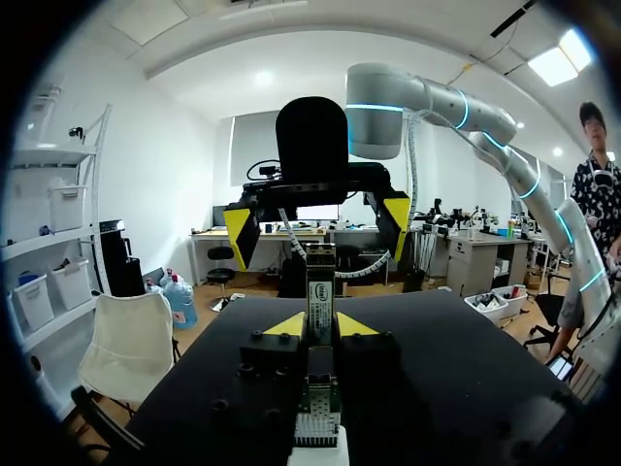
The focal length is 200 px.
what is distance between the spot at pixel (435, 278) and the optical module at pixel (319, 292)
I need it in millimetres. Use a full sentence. Going straight from the spot at pixel (435, 278) to the optical module at pixel (319, 292) covers 2711 millimetres.
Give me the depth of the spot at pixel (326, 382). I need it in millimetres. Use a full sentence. Seen from the camera, the spot at pixel (326, 382) lies at a depth of 111 millimetres.
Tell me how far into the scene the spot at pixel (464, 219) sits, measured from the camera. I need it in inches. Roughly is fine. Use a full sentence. The z-distance from the camera to the spot at pixel (464, 219) is 69 inches.
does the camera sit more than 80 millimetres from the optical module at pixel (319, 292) Yes
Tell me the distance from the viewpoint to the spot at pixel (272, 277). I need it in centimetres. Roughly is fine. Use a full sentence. The spot at pixel (272, 277) appears at a camera distance of 292 centimetres.
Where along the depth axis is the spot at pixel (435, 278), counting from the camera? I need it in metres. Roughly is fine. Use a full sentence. The spot at pixel (435, 278) sits 2.31 metres from the camera.
